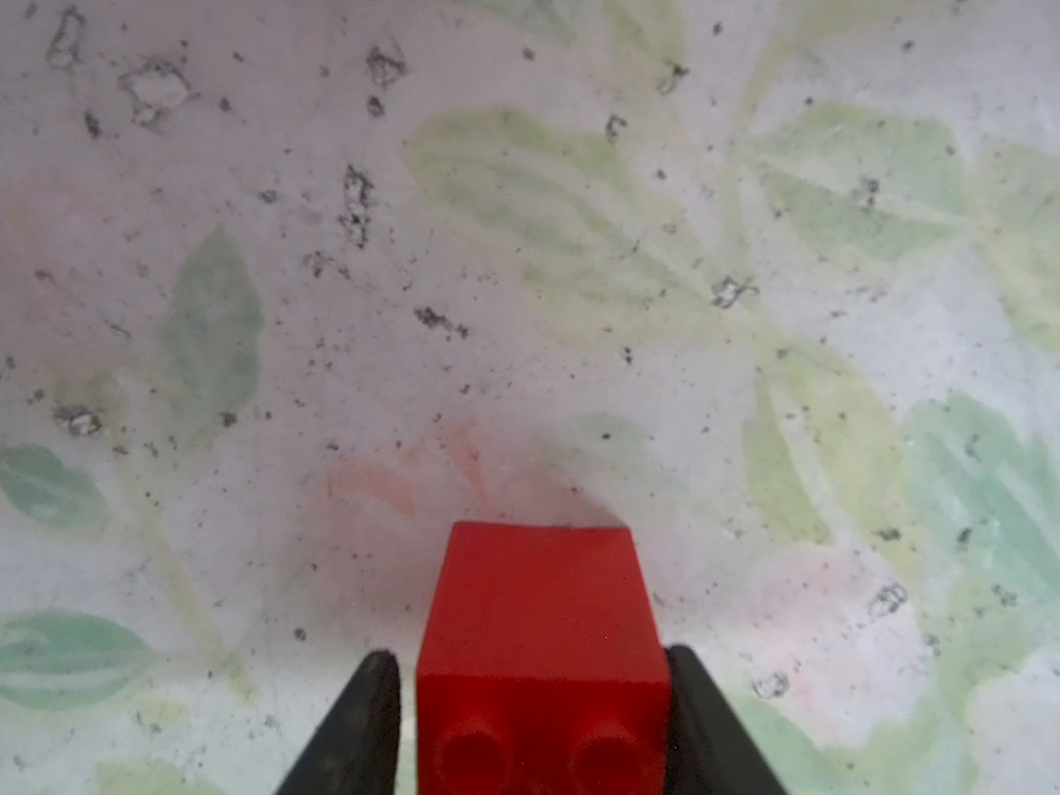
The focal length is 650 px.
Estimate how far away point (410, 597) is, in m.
0.120
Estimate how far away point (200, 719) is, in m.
0.125
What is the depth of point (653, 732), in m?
0.080
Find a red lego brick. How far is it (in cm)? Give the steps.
Pixel: (545, 677)
Edges: (417, 717), (666, 725)
Size in the image = √((666 - 417)² + (725 - 717)²) = 249 px
Real size ≈ 3.0 cm
Depth = focal length · real size / size in the image = 650 · 3.0 / 249 = 7.8 cm
